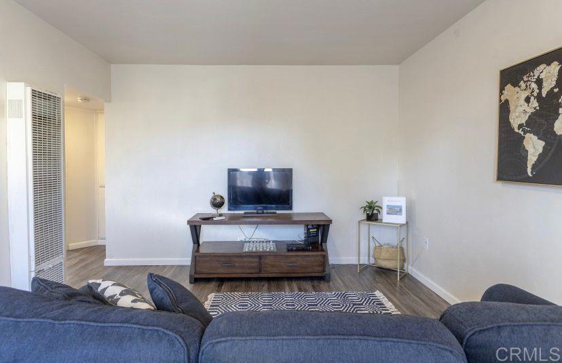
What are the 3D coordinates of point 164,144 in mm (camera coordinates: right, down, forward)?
(-1516, -477, 4008)

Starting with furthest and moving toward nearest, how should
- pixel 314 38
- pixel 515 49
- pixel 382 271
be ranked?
1. pixel 382 271
2. pixel 314 38
3. pixel 515 49

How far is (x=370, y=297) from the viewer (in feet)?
10.0

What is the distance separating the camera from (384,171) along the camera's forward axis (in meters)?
4.12

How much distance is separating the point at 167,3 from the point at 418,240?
3468 mm

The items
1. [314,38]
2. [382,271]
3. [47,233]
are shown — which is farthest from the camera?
[382,271]

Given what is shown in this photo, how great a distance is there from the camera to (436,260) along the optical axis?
10.5 ft

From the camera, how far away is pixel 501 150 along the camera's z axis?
2.25 meters

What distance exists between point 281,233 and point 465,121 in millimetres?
2457

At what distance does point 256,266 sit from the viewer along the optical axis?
350 cm

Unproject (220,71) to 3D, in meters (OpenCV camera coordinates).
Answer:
(-0.78, -1.43, 4.00)

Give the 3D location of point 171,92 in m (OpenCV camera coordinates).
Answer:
(-1.42, -1.15, 3.99)

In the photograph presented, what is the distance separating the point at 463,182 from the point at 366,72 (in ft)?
6.65

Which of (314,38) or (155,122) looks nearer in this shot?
(314,38)

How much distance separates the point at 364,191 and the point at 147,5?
315 centimetres

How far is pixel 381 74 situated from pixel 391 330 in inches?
156

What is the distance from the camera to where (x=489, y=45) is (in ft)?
7.97

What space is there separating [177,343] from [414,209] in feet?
11.4

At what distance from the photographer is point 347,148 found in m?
4.09

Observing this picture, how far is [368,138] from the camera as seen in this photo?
13.5ft

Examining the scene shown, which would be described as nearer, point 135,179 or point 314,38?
point 314,38

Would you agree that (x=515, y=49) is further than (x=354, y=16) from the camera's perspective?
No

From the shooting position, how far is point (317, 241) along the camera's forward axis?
12.5 ft
